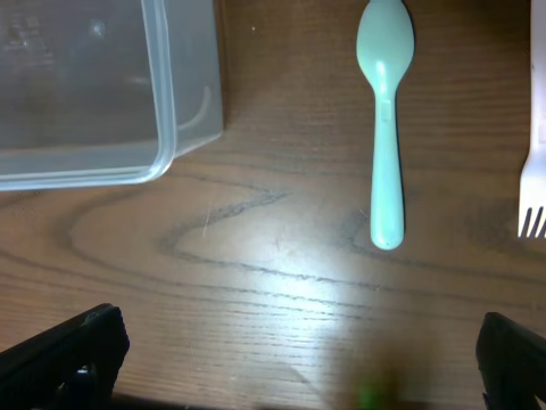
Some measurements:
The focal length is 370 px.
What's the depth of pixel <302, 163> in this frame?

The depth at pixel <302, 163> is 25.3 cm.

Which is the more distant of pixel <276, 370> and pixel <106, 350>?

Between pixel <276, 370> and pixel <106, 350>, the one lying at greater depth is pixel <276, 370>.

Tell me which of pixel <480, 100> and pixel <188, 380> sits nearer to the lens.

Of pixel <480, 100> and pixel <188, 380>, the one in front from the camera's view is pixel <480, 100>.

